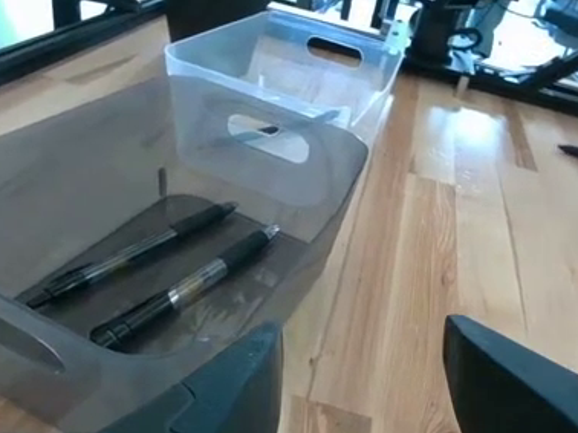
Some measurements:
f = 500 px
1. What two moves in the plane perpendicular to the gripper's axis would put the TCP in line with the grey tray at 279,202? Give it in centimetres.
The gripper should go 3.5 cm left and 2.6 cm down.
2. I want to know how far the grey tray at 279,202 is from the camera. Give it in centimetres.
Depth: 33.1 cm.
